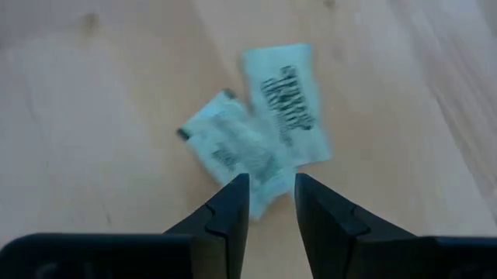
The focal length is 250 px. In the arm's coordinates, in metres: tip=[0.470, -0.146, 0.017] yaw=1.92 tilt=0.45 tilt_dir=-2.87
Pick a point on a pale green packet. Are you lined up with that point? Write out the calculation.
Pale green packet: at (235, 151)
Spot straight below the gripper: (271, 184)
Offset right in the picture ≈ -0.017 m
Offset up in the picture ≈ 0.016 m
Picture right, in the arm's axes = (cos(yaw), sin(yaw)) = (cos(1.92), sin(1.92)) = (-0.342, 0.940)
Picture up, in the arm's axes = (-sin(yaw), cos(yaw)) = (-0.940, -0.342)
Move = offset right * picture right + offset up * picture up = -0.017 * (-0.342, 0.940) + 0.016 * (-0.940, -0.342) = (-0.009, -0.021) m
Goal = tip + move = (0.470, -0.146) + (-0.009, -0.021) = (0.461, -0.167) m
Distance to move = sqrt((-0.009)^2 + (-0.021)^2) = 0.023 m
Lined up (within 0.02 m)? 0.023 >= 0.02, so no
